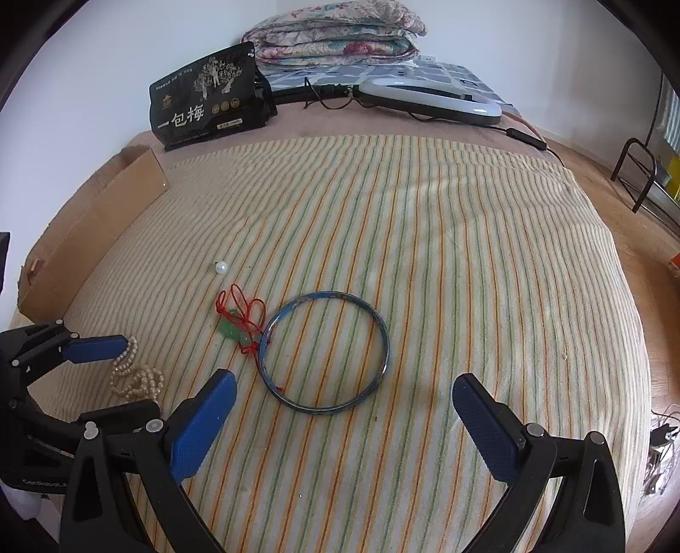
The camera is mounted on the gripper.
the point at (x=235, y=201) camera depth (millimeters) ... 213
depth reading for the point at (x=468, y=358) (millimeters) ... 124
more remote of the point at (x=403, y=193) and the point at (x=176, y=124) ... point at (x=176, y=124)
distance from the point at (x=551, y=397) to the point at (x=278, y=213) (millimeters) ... 227
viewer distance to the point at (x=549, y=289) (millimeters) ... 138
